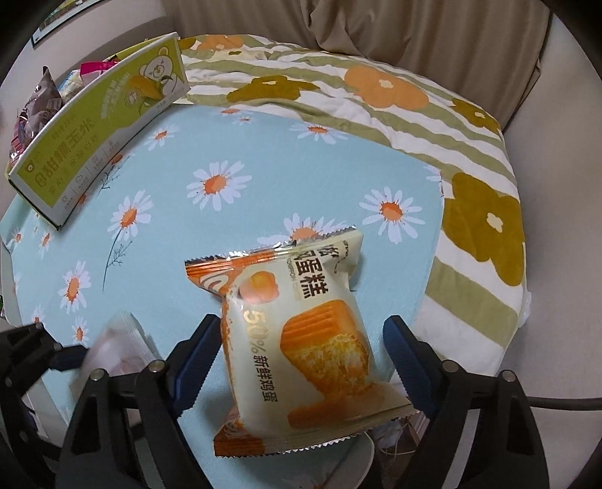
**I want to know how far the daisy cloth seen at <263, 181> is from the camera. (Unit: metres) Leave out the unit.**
0.189

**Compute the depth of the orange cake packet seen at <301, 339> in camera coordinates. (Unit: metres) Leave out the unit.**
0.083

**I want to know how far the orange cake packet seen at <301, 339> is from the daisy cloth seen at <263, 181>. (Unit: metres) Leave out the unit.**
0.146

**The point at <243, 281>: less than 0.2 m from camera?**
yes

